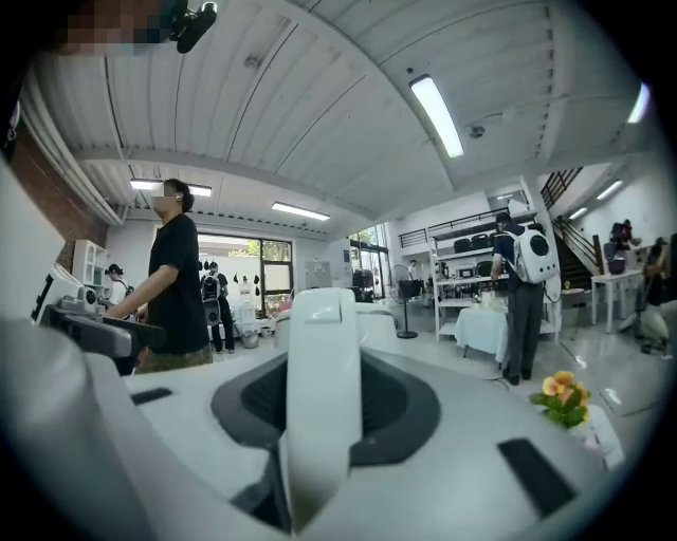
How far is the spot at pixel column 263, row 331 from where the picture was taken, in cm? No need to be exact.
374 centimetres
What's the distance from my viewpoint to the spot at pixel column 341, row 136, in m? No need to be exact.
1.59 metres
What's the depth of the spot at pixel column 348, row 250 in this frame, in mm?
5584 millimetres
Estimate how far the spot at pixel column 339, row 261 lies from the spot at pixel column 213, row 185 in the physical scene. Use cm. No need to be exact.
403 centimetres
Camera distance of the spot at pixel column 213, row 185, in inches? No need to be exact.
83 inches
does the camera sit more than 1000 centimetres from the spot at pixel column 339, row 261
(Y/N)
N
